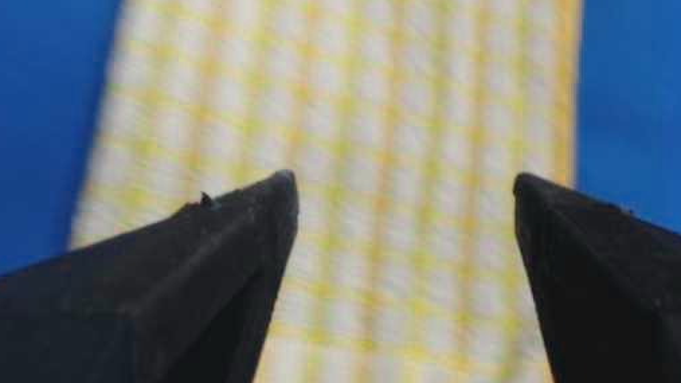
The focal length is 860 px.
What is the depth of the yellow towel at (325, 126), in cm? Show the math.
Physical size: about 13.8 cm
Edge pixels: (102, 114), (573, 141)
Size in the image = sqrt((573 - 102)^2 + (141 - 114)^2) = 472 px
Distance from the camera = focal length * physical size / size in the image = 860 * 13.8 / 472 = 25.1 cm
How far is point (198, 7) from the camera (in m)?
0.248
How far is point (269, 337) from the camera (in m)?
0.226
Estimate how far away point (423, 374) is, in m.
0.234
